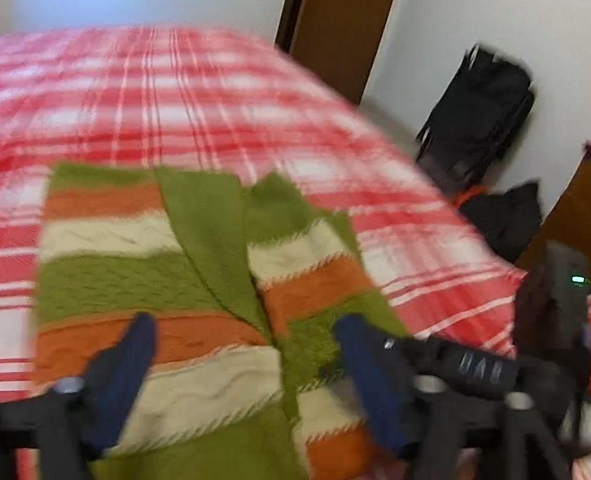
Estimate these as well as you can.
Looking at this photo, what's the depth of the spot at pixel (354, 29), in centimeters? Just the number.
211.2

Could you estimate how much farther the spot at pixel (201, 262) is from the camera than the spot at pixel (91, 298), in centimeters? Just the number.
3.9

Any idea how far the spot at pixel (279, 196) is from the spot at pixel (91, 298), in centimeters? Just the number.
19.0

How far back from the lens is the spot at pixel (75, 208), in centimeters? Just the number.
21.2

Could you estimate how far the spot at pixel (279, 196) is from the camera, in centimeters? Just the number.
31.2

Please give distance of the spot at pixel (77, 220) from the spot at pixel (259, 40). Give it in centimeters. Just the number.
107.5

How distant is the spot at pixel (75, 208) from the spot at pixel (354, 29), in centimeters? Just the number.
251.8

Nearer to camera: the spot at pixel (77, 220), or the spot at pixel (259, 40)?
spot at pixel (77, 220)

